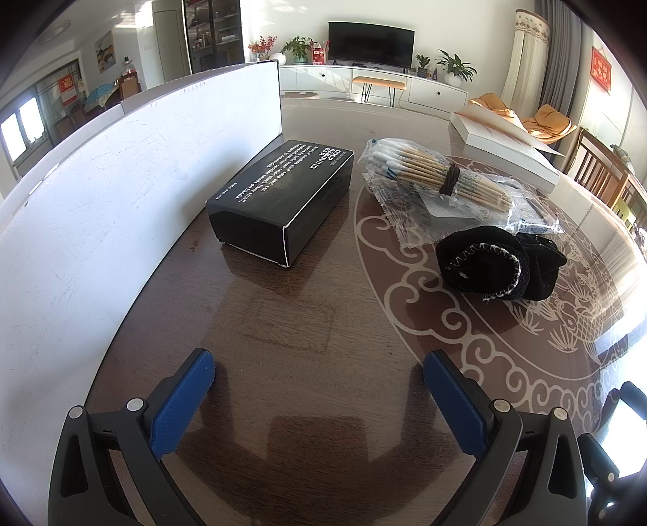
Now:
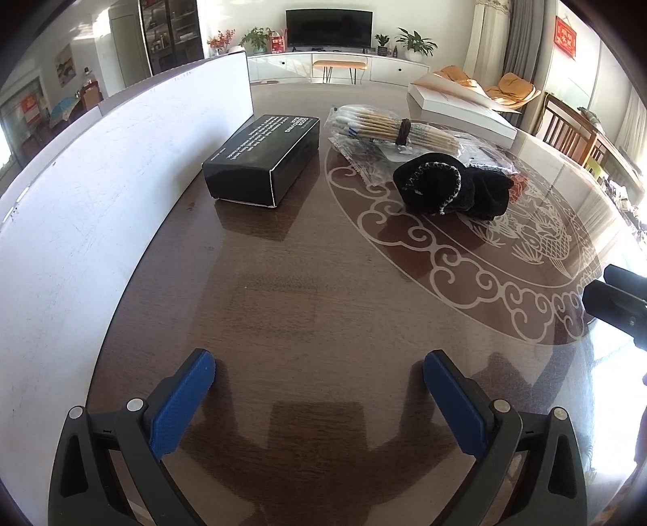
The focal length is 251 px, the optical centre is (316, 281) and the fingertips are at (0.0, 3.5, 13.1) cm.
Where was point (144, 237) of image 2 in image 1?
[139, 278]
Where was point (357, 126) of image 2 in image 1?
[397, 166]
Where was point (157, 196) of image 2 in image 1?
[156, 231]
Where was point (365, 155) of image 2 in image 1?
[402, 203]
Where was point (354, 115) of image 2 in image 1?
[394, 153]
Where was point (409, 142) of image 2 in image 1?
[455, 193]
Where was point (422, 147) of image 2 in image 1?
[469, 200]
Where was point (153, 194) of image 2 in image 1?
[151, 230]
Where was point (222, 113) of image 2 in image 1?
[244, 132]
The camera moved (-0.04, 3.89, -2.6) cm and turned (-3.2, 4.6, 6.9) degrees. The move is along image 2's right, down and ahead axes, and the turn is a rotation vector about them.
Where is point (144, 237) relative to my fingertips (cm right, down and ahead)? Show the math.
Same point in image 1: (139, 278)
Lens distortion: too large to triangulate
Estimated depth ≈ 15.3 cm
Right of the camera ≈ -12.9 cm
Down from the camera ≈ -3.3 cm
Offset = (right, down, depth) - fingertips = (-12.9, -3.3, 15.3) - (0.0, 3.5, 13.1) = (-12.9, -6.8, 2.2) cm
Would the fingertips close on that exact spot? no
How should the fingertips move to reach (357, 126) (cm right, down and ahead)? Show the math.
Same point in image 1: (397, 166)
Lens distortion: too large to triangulate
Estimated depth ≈ 19.7 cm
Right of the camera ≈ 3.8 cm
Down from the camera ≈ -14.4 cm
Offset = (right, down, depth) - fingertips = (3.8, -14.4, 19.7) - (0.0, 3.5, 13.1) = (3.8, -17.9, 6.6) cm
Would the fingertips close on that exact spot? no
